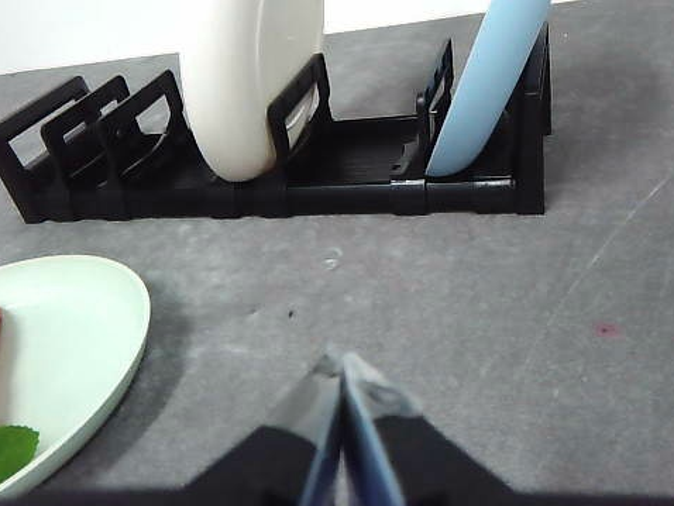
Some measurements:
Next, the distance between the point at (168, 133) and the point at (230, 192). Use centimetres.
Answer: Estimated: 12.2 centimetres.
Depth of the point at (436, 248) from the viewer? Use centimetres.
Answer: Looks like 36.7 centimetres.
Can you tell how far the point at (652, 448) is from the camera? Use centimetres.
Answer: I'd estimate 23.6 centimetres.
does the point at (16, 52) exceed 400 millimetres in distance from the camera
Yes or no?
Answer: yes
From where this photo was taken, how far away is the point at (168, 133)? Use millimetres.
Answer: Approximately 523 millimetres.
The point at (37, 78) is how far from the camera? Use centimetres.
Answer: Its depth is about 88.7 centimetres.
